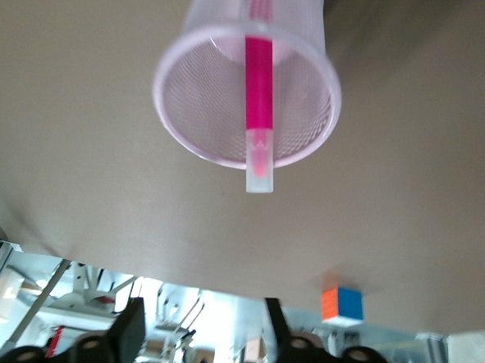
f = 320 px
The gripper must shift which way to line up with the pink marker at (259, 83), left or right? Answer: right
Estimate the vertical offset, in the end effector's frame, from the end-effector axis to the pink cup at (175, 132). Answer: 9.3 cm up
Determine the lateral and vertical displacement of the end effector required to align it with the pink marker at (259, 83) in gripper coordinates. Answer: 2.9 cm right, 11.9 cm up
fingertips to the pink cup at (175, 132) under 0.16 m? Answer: yes
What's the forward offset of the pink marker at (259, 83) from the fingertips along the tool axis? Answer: 1.5 cm
